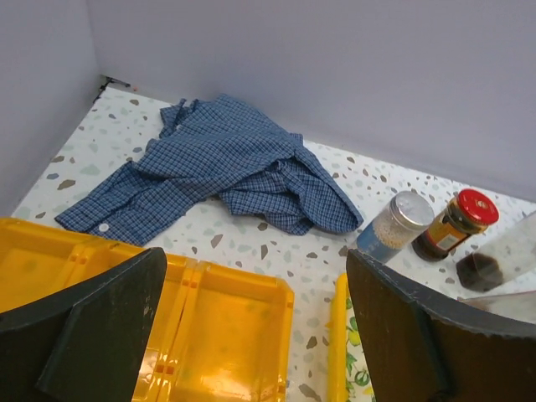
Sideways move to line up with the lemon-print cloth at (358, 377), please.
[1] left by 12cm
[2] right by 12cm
[2]

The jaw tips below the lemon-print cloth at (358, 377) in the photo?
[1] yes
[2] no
[2]

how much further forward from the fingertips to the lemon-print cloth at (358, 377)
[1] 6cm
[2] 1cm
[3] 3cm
[3]

